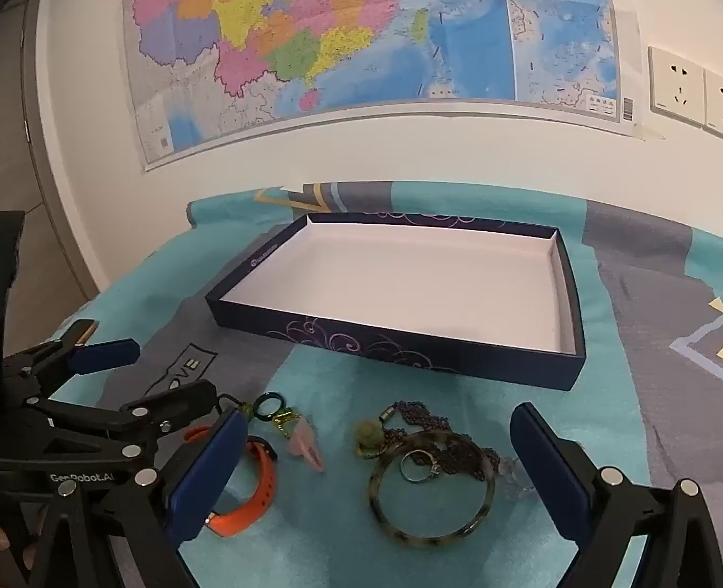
point (482, 135) distance to camera - 0.345 m
point (651, 348) distance to camera - 0.172 m
point (520, 285) distance to camera - 0.263 m
point (299, 560) distance to camera - 0.113 m
point (513, 400) distance to camera - 0.171 m
